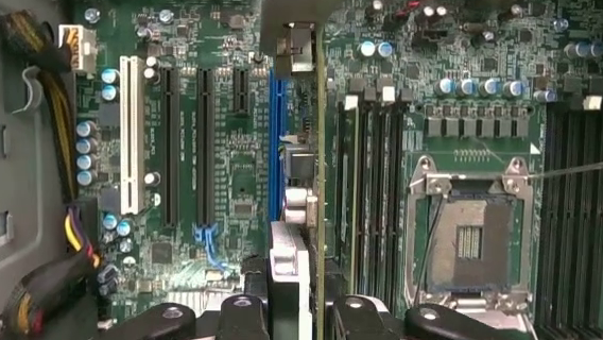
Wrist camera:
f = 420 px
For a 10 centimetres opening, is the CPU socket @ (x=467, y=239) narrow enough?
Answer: yes
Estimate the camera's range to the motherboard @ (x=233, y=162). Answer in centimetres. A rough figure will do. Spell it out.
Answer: twenty-four centimetres
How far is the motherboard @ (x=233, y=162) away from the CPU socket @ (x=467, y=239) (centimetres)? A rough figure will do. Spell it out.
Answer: fifteen centimetres
